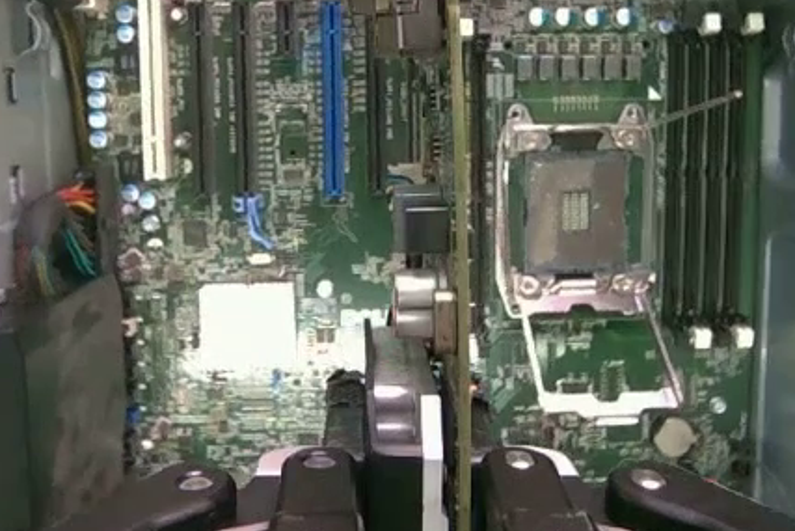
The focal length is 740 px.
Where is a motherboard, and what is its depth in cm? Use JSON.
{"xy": [252, 114], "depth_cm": 34.1}
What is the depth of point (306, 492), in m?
0.096
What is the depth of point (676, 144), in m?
0.348
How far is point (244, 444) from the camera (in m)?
0.358
